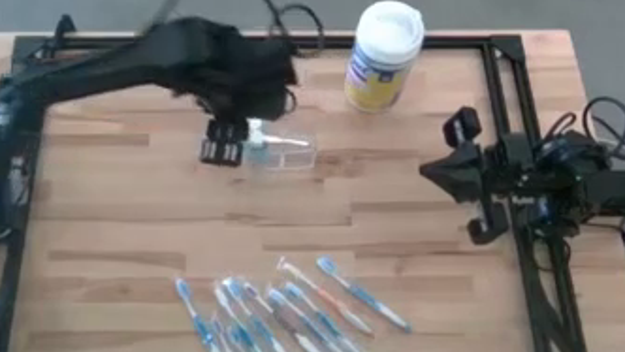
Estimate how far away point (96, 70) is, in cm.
66.0
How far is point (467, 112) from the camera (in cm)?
84.8
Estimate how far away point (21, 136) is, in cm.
69.9
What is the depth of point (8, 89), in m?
0.667
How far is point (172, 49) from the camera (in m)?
0.649
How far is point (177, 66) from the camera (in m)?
0.649
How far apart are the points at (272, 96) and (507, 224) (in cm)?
34.2
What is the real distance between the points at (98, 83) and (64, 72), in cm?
3.9
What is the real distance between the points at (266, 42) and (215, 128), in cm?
19.9
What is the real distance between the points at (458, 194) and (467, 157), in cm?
5.6
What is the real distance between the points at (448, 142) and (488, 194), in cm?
11.1
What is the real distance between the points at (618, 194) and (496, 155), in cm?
18.7
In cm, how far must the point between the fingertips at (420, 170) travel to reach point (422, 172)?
0.5
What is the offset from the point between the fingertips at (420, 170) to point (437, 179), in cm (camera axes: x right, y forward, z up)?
2.4, 0.4, -1.3
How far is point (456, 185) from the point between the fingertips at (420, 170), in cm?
6.0
